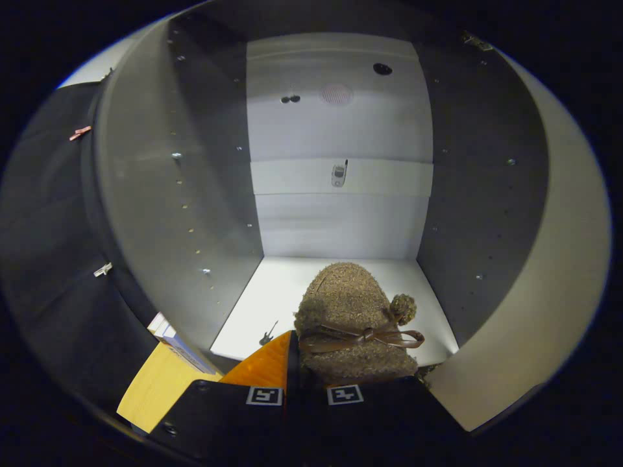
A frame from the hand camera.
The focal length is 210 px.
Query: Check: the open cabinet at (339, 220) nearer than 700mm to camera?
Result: Yes.
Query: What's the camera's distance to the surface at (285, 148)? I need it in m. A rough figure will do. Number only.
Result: 0.36
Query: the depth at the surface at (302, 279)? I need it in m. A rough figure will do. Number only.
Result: 0.39
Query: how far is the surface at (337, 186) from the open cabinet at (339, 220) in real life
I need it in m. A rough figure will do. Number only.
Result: 0.08
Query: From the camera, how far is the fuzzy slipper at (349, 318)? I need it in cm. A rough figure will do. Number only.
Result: 12
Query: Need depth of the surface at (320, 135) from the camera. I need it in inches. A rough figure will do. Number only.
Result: 13
